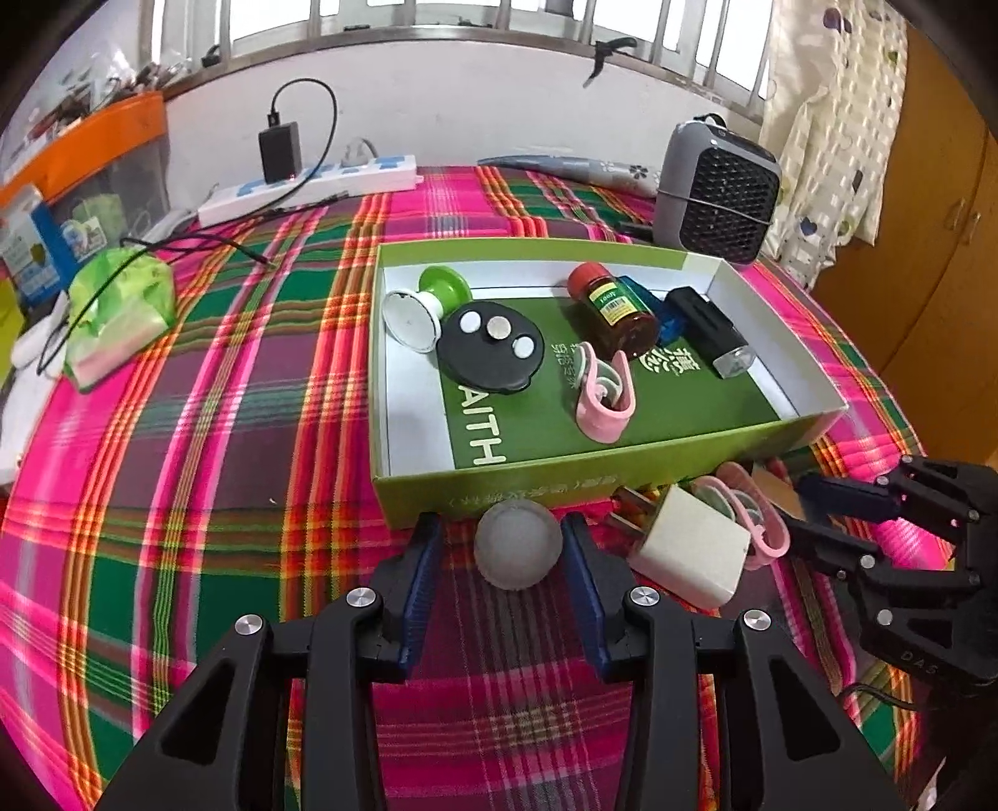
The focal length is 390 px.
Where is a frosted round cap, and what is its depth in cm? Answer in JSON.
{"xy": [518, 546], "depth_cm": 11.1}
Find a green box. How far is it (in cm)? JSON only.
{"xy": [624, 481], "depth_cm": 13.3}
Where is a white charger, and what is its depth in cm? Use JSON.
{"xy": [690, 549], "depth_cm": 11.3}
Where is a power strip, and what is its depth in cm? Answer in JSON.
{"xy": [312, 188], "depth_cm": 30.7}
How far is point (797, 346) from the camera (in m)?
0.181
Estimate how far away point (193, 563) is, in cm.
10.6
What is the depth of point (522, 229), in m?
0.277
